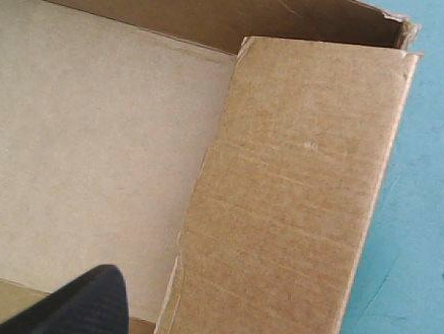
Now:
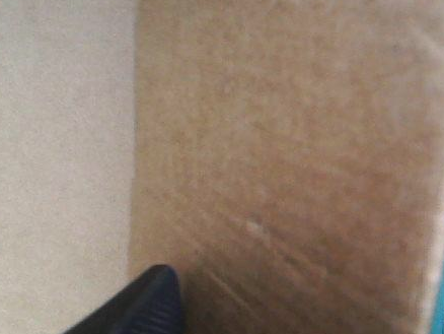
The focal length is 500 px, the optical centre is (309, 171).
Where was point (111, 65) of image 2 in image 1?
[214, 104]
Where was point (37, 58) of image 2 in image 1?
[172, 94]
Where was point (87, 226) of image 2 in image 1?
[176, 194]
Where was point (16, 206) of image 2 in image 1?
[134, 177]
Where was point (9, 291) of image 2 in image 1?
[112, 231]
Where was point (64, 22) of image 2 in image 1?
[194, 78]
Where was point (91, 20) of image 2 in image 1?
[209, 80]
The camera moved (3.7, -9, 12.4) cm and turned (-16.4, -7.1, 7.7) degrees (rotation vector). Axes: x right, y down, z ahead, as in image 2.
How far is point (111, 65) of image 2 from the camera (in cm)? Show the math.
Same point in image 1: (214, 104)
Lens distortion: small
With the camera's turn undone = (214, 104) rotated by (16.4, 7.1, -7.7) degrees = (254, -38)
Parallax in x = 254 - 111 = 143 px
Pixels from centre = 254 - 309 = -55 px
Depth = (focal length * move right - pixels from centre * move ahead) / parallax = (500 * 3.7 - (-55) * 12.4) / 143 = (1850 - (-682)) / 143 = 2532 / 143 = 17.7 cm
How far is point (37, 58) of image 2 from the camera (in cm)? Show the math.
Same point in image 1: (172, 94)
Lens distortion: small
With the camera's turn undone = (172, 94) rotated by (16.4, 7.1, -7.7) degrees = (209, -42)
Parallax in x = 209 - 37 = 172 px
Pixels from centre = 209 - 309 = -100 px
Depth = (focal length * move right - pixels from centre * move ahead) / parallax = (500 * 3.7 - (-100) * 12.4) / 172 = (1850 - (-1240)) / 172 = 3090 / 172 = 18.0 cm
